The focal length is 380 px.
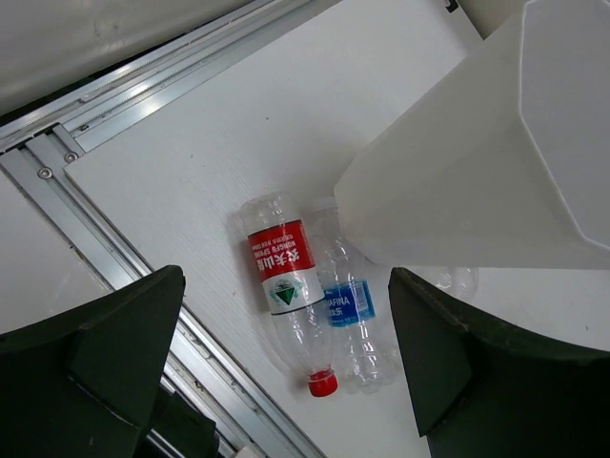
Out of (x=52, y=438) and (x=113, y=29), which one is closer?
(x=52, y=438)

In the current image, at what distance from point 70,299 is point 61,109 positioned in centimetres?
20.6

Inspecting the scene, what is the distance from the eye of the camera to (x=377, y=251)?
453mm

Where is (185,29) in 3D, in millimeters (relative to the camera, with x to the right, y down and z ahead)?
(-148, -267, 488)

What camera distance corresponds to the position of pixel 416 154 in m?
0.33

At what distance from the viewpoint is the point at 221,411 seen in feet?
1.32

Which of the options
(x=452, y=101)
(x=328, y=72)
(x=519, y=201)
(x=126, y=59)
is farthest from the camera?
(x=328, y=72)

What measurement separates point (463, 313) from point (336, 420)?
0.41m

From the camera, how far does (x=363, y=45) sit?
1.858ft

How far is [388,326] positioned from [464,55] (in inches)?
19.50

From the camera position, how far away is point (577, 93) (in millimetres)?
353

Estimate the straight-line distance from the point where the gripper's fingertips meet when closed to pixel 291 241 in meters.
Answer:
0.25

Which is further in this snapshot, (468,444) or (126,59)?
(126,59)

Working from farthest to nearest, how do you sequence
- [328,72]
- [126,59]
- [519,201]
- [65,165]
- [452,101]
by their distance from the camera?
1. [328,72]
2. [126,59]
3. [65,165]
4. [452,101]
5. [519,201]

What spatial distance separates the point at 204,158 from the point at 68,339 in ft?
1.24

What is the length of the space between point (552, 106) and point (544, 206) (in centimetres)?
19.9

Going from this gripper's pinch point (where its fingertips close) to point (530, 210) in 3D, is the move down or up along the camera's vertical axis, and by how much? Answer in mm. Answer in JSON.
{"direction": "up", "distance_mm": 32}

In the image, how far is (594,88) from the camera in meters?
0.34

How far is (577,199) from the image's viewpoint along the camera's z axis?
1.214ft

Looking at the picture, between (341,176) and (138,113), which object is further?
(341,176)

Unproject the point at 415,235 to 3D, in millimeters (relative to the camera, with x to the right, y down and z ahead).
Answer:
(114, 2, 364)

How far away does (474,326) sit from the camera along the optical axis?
8.5 centimetres

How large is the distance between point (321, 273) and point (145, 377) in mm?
333

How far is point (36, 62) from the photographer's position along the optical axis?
14.63 inches

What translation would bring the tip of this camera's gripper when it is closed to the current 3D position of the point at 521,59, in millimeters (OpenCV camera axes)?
(147, -126, 84)

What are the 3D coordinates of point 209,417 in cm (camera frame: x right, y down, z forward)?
(-9.4, 19.5, 39.3)

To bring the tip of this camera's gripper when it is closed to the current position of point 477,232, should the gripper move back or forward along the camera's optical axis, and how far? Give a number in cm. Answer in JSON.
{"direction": "forward", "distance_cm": 14.8}
